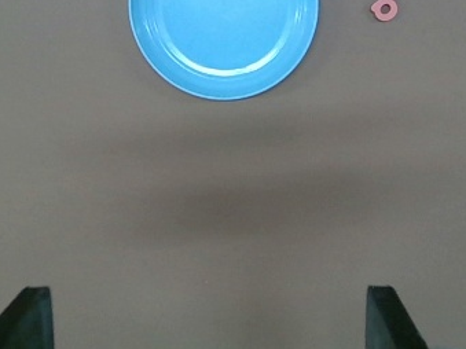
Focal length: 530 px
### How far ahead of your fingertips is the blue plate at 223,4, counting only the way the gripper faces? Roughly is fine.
Measured along the approach axis, the fingertips are short of the blue plate at 223,4 by 42 cm.

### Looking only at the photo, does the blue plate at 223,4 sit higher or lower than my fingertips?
The blue plate at 223,4 is higher in the photo.

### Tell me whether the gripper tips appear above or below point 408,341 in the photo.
In the photo, the gripper tips are above point 408,341.

